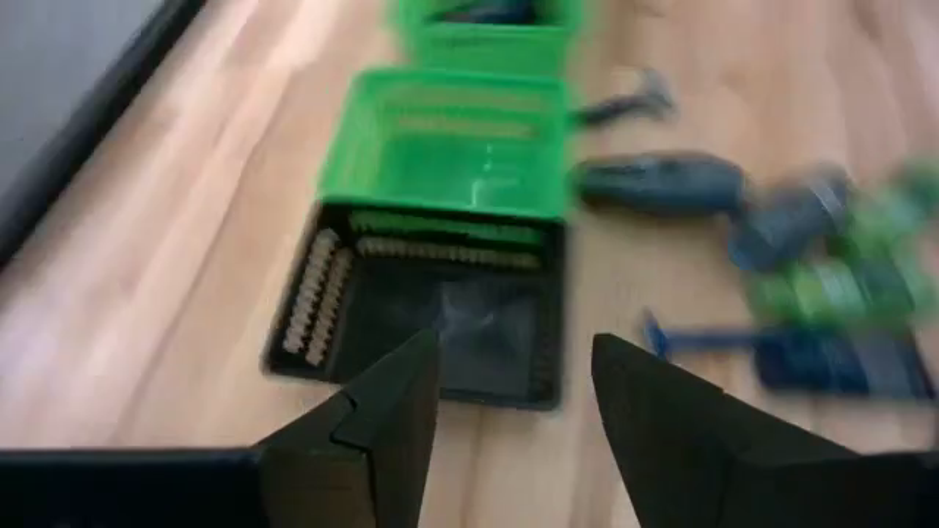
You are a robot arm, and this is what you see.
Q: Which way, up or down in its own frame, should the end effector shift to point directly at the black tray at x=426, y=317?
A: Down
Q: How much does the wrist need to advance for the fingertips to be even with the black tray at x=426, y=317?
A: 17.8 cm
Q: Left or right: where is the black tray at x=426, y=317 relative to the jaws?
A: Left
